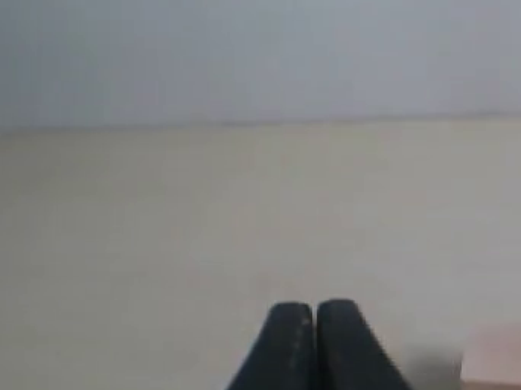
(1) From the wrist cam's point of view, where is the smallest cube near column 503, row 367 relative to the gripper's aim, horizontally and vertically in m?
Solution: right: 0.136 meters, then down: 0.239 meters
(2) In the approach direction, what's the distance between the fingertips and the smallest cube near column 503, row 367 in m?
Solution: 0.318 meters
